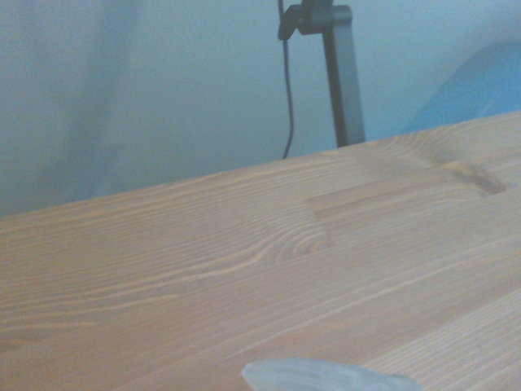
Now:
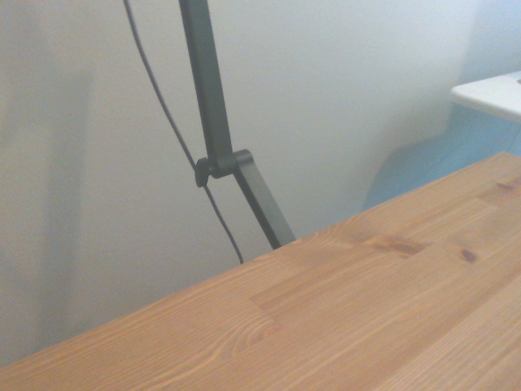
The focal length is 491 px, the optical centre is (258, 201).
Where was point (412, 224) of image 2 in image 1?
[501, 155]
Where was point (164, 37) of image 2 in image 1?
out of view
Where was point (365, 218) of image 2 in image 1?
[451, 134]
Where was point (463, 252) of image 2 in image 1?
out of view
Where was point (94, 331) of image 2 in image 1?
[136, 194]
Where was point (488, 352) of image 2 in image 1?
out of view
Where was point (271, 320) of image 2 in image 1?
[323, 233]
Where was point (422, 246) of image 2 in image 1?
[506, 186]
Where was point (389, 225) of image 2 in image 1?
[476, 149]
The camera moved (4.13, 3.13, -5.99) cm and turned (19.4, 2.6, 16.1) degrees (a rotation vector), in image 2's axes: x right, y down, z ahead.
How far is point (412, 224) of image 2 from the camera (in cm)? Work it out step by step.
Same point in image 1: (501, 155)
Lens distortion: small
Corrected for the turn = (501, 155) rotated by (-19.4, -2.6, -16.1) degrees = (476, 258)
Shift in x = 476 - 412 = 64 px
Pixels from centre = 476 - 258 = 218 px
Depth = (focal length * move right - pixels from centre * move ahead) / shift = (491 * 4.13 - 218 * (-5.99)) / 64 = (2027.83 - (-1305.82)) / 64 = 3333.65 / 64 = 52.1 cm
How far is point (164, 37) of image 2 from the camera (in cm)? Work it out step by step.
Same point in image 1: out of view, so can't triangulate
Depth ~ 61.4 cm
